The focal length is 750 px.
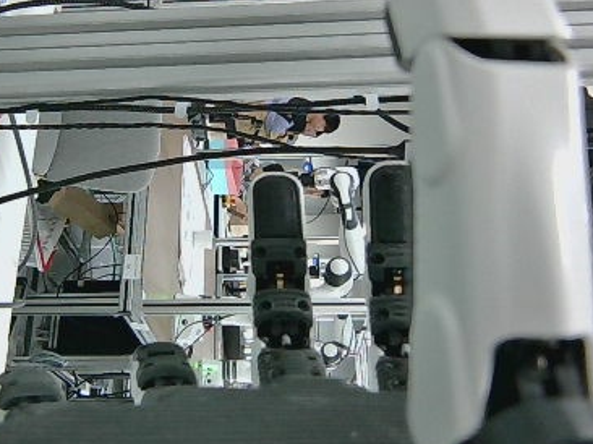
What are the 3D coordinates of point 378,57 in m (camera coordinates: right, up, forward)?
(0.053, 0.108, 0.498)

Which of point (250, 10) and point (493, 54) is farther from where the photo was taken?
point (250, 10)

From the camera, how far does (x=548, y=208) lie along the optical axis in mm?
78

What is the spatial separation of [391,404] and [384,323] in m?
0.11

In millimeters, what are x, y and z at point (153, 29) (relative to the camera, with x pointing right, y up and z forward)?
(-97, 131, 501)

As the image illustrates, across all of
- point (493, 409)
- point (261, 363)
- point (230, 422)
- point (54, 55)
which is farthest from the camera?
point (54, 55)

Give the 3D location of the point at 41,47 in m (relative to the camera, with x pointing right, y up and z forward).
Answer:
(-0.174, 0.119, 0.496)

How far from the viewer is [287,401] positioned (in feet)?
0.35

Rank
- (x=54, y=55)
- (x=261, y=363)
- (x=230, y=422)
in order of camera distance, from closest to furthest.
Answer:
(x=230, y=422)
(x=261, y=363)
(x=54, y=55)

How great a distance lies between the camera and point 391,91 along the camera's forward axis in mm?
514

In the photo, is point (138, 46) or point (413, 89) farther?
point (138, 46)

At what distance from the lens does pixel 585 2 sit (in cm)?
50.2

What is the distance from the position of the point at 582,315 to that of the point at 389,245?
0.14 m

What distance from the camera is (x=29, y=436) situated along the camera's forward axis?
9.0 centimetres

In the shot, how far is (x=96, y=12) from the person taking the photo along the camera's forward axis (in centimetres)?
50.6

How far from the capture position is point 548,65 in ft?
0.27

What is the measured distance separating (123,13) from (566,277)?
1.562ft

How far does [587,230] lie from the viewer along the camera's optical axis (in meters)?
0.08

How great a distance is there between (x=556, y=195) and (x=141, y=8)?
1.549 feet

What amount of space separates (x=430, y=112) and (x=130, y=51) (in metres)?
0.44

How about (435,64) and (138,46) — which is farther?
(138,46)

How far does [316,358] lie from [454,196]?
0.14 meters

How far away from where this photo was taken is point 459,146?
0.267 ft
